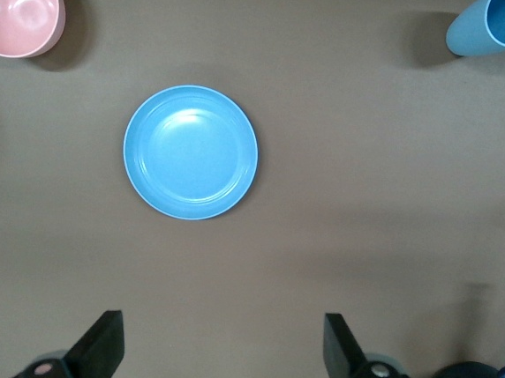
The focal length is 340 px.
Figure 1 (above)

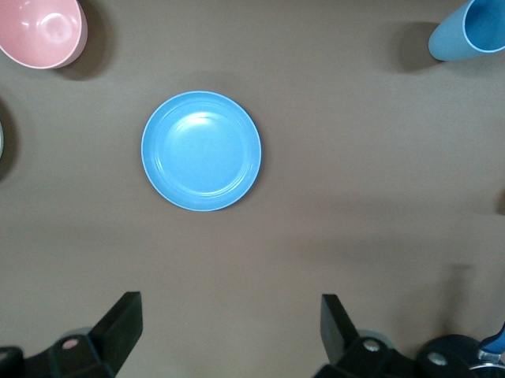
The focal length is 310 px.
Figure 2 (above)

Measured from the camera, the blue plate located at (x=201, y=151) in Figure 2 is 52.3cm away.
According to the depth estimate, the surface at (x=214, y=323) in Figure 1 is 57.6cm from the camera.
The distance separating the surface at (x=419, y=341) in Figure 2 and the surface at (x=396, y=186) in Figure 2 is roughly 32.0cm.
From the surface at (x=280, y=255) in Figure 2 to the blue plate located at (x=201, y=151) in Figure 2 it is 23.6cm.
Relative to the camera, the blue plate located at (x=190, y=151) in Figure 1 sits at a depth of 52.3cm.
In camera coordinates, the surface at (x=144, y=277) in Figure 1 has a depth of 56.2cm.
